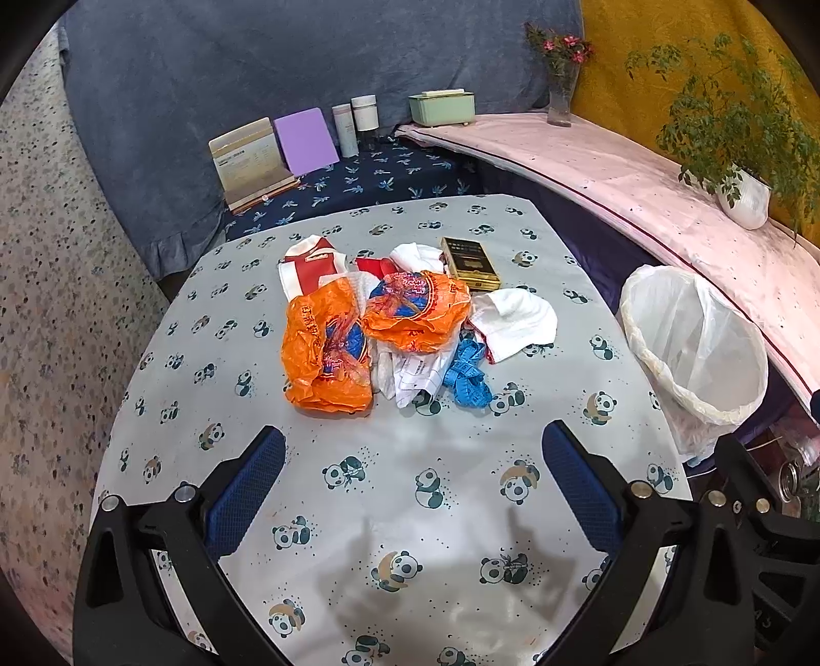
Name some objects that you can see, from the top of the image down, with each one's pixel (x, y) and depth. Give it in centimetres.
1. white bottle: [364, 107]; 83.9 cm
2. green plastic box: [427, 109]; 79.8 cm
3. white bottle: [343, 114]; 83.2 cm
4. purple book: [306, 144]; 84.1 cm
5. white cloth: [413, 256]; 35.3 cm
6. orange plastic bag: [413, 312]; 29.2 cm
7. white cloth: [509, 320]; 29.1 cm
8. orange plastic bag: [325, 358]; 30.7 cm

